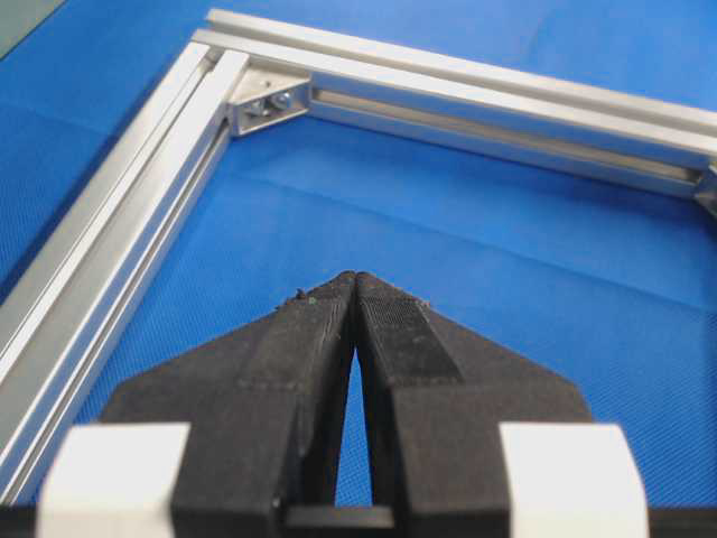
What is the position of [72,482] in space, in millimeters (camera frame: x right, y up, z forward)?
(-25, -20, 66)

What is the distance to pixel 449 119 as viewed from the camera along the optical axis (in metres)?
0.324

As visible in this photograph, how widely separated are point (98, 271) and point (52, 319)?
0.88 inches

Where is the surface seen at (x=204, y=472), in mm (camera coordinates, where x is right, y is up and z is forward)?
(-13, -19, 66)

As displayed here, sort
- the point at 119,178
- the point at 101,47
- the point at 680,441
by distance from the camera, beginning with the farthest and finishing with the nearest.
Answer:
the point at 101,47 → the point at 119,178 → the point at 680,441

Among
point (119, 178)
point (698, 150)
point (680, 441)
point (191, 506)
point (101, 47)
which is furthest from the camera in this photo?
point (101, 47)

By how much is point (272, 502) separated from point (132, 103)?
0.990 feet

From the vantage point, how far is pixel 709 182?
301 mm

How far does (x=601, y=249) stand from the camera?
0.296 meters

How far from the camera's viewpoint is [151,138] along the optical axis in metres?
0.287

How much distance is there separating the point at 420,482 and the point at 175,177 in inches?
8.97

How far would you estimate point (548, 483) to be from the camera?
0.065 metres

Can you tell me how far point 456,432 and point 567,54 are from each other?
0.355 meters

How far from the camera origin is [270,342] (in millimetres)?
99

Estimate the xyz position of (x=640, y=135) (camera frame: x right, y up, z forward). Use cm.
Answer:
(12.5, 5.5, 30.2)

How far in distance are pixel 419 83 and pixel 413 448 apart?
26.6 cm

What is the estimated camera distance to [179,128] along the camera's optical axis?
29.2 cm

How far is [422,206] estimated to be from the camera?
0.305m

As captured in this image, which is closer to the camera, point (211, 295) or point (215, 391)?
point (215, 391)

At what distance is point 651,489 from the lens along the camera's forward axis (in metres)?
0.232

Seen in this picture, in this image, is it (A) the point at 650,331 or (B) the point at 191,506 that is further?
(A) the point at 650,331

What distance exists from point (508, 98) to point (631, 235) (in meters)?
0.079

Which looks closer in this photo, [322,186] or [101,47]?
[322,186]
